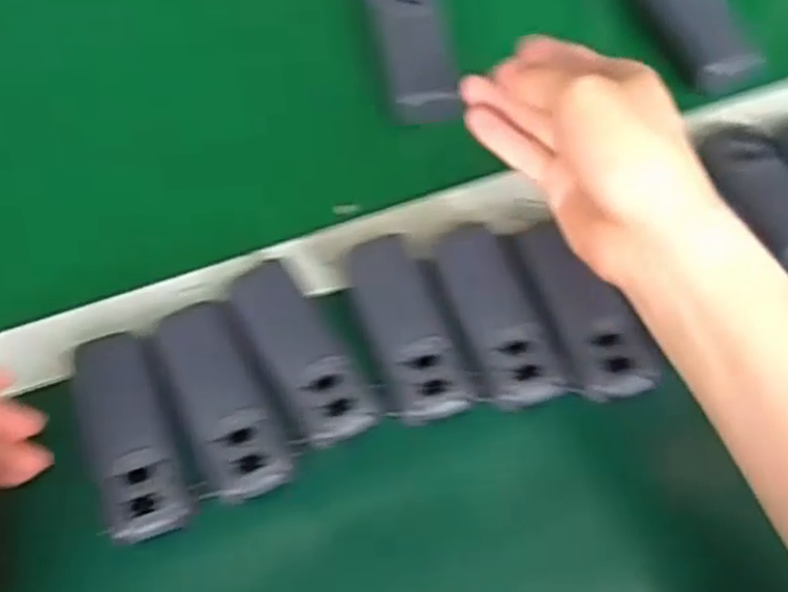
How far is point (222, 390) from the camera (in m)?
0.395
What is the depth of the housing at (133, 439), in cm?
39.3
